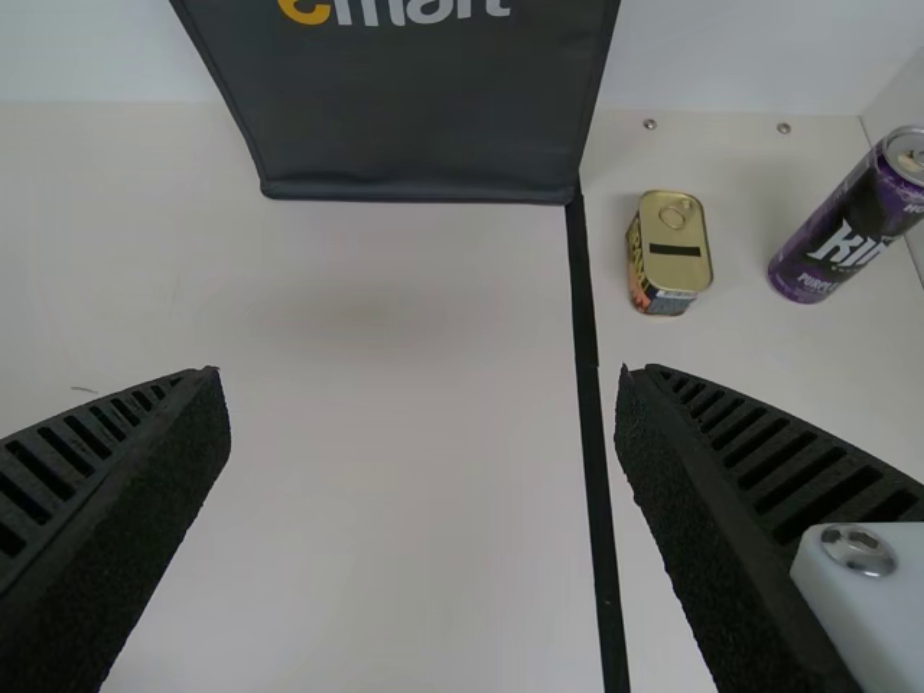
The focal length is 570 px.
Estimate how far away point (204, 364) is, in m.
0.471
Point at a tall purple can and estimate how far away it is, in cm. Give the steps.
Location: (851, 224)
Edges: (832, 192), (889, 244)
Apparent size = √((889 − 832)² + (244 − 192)²) = 77 px
Physical size ≈ 5.4 cm
Depth = focal length × physical size ÷ apparent size = 570 × 5.4 ÷ 77 = 40.0 cm
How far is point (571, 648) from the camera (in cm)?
38.6
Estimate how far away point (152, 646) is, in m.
0.382
